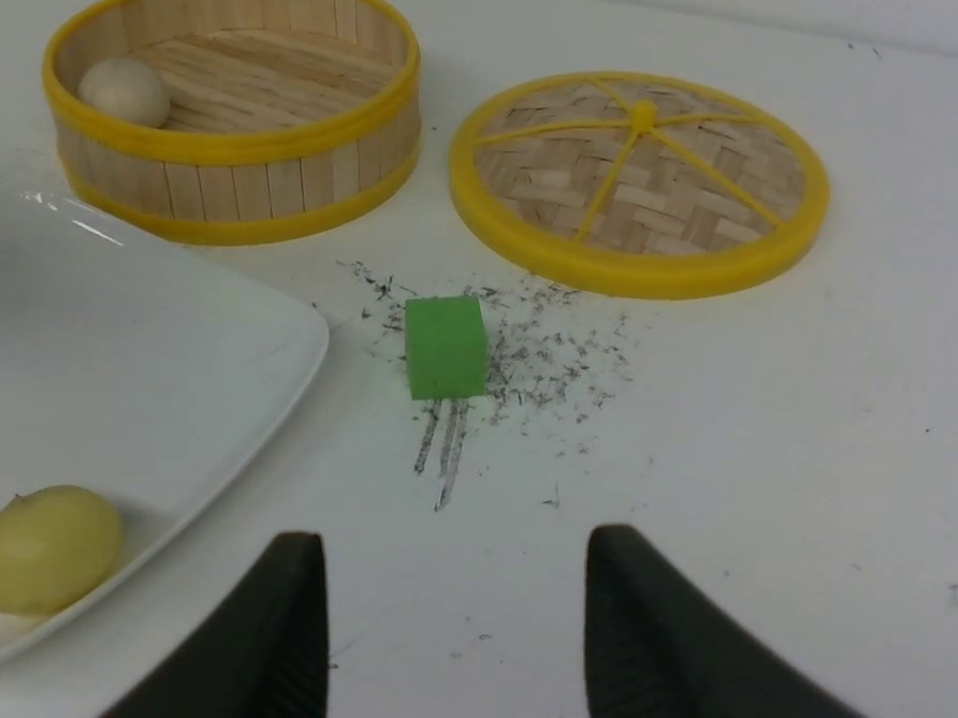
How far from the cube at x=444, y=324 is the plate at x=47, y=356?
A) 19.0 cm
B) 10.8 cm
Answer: A
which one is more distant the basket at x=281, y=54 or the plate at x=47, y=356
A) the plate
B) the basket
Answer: B
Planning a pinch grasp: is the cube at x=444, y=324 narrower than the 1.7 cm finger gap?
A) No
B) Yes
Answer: A
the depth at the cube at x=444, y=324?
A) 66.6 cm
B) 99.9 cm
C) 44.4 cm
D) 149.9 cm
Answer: C
